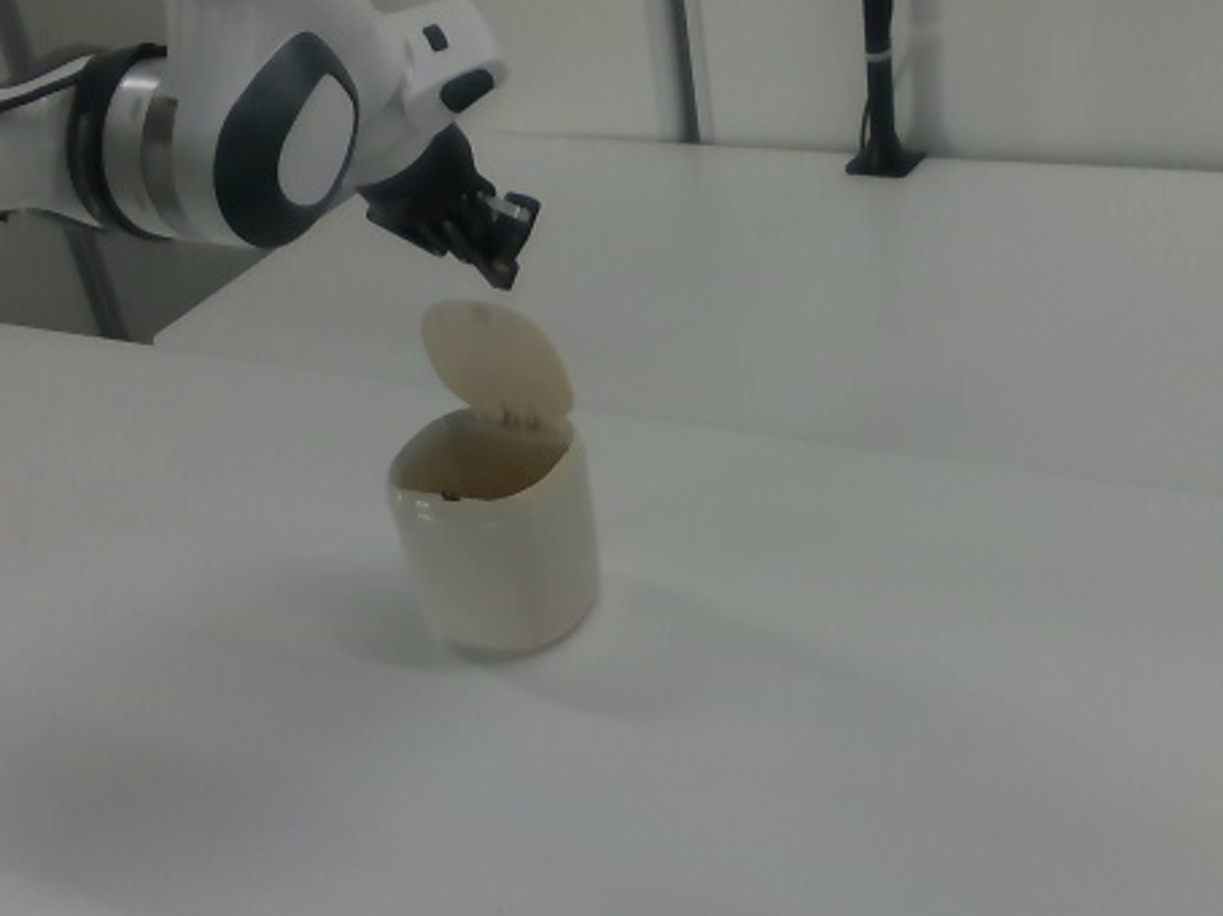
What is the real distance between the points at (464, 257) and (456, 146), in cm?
11.6
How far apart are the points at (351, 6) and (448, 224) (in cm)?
19.0
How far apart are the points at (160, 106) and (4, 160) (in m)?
0.084
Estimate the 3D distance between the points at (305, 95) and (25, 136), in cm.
14.9
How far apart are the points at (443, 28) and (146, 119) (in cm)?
19.8
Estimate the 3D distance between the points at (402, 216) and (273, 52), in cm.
18.5
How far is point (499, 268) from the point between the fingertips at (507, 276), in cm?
2.6
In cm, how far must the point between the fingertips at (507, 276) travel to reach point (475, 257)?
3.7
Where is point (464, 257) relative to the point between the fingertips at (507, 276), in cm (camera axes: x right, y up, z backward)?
-2.6, 0.8, 3.8
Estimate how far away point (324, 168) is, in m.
0.875
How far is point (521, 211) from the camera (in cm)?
104.8
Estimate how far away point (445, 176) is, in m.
1.005
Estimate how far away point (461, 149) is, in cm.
101.5
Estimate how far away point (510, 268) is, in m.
1.126
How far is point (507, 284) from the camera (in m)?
1.140
